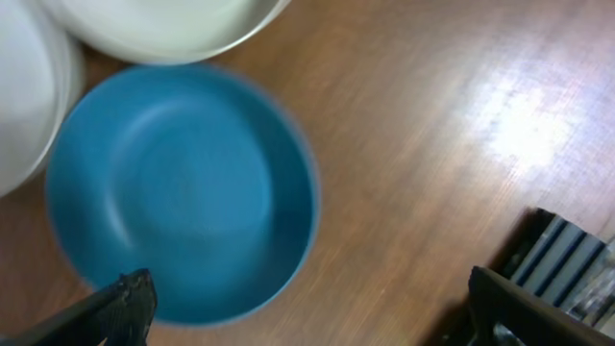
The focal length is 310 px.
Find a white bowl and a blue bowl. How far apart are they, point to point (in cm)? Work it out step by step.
White bowl: pixel (150, 32), depth ≈ 25.7 cm
Blue bowl: pixel (184, 200), depth ≈ 27.8 cm
Offset in the image plane ≈ 14.3 cm
Depth offset = 27.8 - 25.7 = 2.1 cm
Distance = √(offset in the image plane² + depth offset²) = √(14.3² + 2.1²) = 14.5 cm
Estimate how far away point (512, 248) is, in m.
0.286
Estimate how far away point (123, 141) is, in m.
0.261
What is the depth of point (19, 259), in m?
0.288
